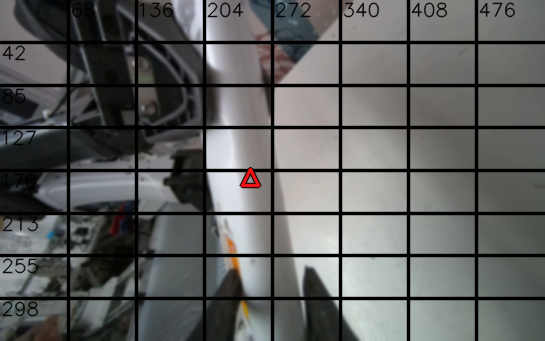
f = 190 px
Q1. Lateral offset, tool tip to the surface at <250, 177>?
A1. 0.006 metres to the left

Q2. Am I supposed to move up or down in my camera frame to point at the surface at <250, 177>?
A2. Up

